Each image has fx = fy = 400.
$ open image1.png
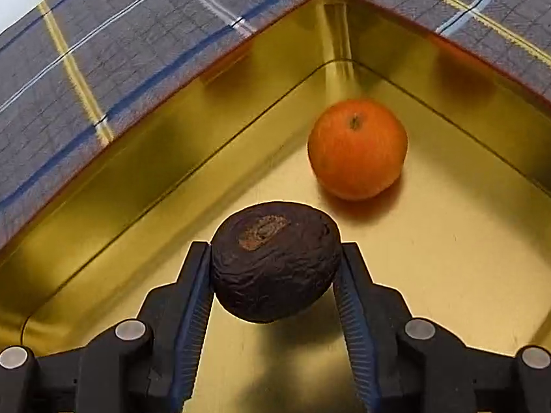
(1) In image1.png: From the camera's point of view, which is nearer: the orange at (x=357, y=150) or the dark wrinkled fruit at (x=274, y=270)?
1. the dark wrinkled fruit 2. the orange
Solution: 1
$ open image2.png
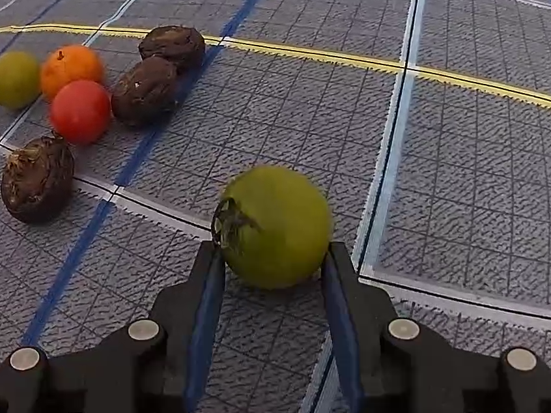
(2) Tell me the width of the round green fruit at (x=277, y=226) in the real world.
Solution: 3 centimeters.
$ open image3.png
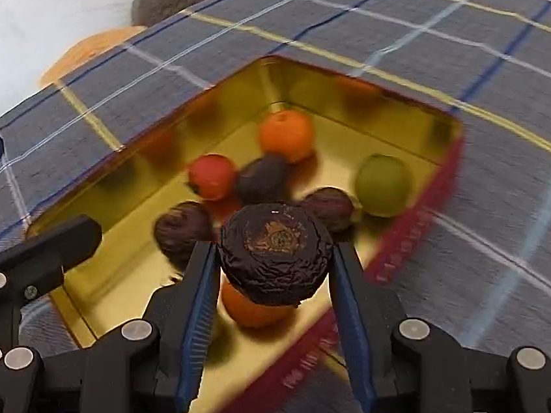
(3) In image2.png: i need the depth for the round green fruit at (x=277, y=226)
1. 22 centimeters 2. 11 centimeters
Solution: 2
